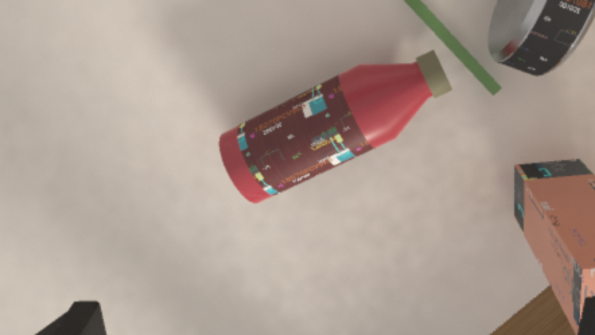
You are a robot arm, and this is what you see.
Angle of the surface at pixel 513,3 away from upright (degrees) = 0
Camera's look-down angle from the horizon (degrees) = 66
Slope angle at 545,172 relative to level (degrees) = 90
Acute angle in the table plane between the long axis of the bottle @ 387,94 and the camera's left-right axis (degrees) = 29
